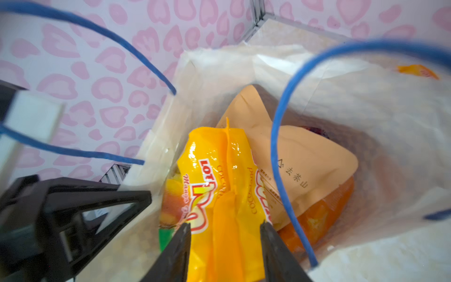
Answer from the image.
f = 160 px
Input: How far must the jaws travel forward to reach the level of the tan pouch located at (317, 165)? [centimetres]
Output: 6.3
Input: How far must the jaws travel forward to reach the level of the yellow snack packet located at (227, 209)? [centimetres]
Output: 2.7
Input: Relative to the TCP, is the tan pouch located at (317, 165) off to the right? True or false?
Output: true
